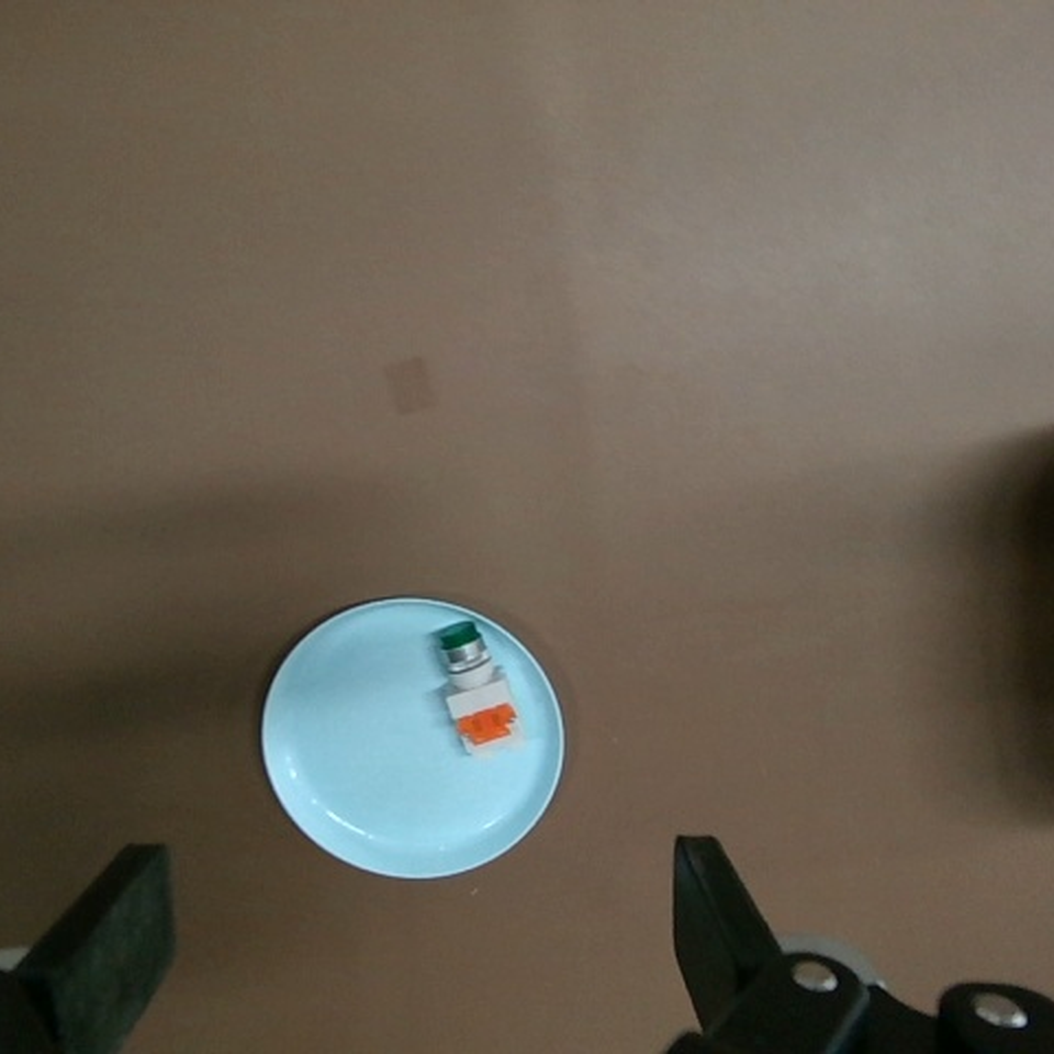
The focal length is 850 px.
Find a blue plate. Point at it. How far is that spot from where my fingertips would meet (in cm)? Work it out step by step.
Where the fingertips would meet: at (428, 858), depth ≈ 16.4 cm
Blue plate: at (374, 778), depth ≈ 53.8 cm
Forward = object depth - fingertip depth = 53.8 - 16.4 = 37.4 cm
Right of the fingertips ≈ -5.8 cm
Down from the fingertips ≈ 9.1 cm
Distance = sqrt(forward^2 + right^2 + down^2) = sqrt(37.4^2 + (-5.8)^2 + 9.1^2) = 38.9 cm
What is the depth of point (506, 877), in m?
0.554
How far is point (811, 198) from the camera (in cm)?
46.8
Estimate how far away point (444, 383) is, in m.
0.492
